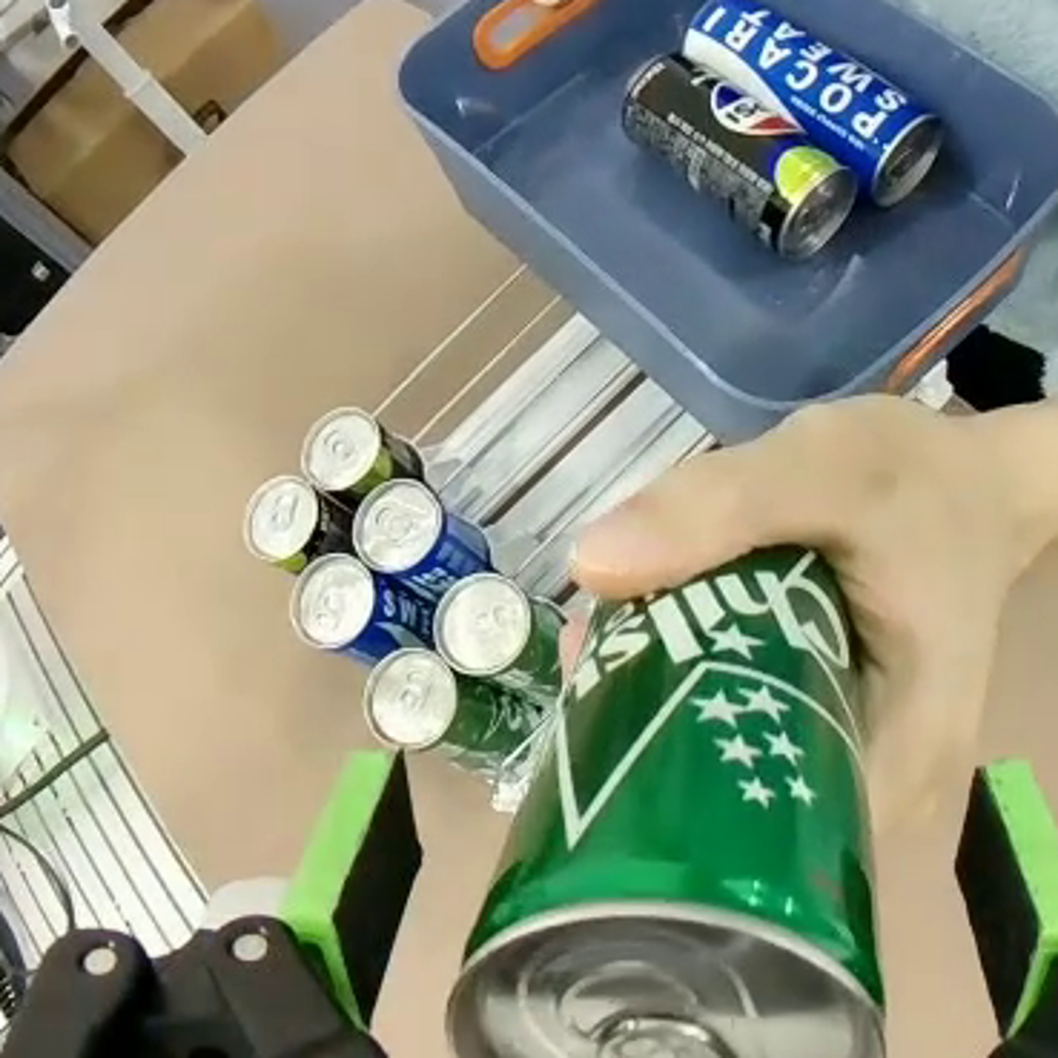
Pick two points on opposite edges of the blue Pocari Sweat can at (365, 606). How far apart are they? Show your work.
Physical size ~ 4.3 cm
Edges: (352, 654), (374, 576)
Size in pixels = sqrt((374 - 352)**2 + (654 - 576)**2) = 81 px
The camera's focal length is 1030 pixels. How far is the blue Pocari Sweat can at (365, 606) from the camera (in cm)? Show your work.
Distance from the camera = focal length * physical size / size in pixels = 1030 * 4.3 / 81 = 54.7 cm
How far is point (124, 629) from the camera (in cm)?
72.3
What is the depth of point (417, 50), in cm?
46.2
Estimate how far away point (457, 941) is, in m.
0.598
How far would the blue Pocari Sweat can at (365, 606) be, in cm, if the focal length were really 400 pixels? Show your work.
Distance from the camera = focal length * physical size / size in pixels = 400 * 4.3 / 81 = 21.2 cm
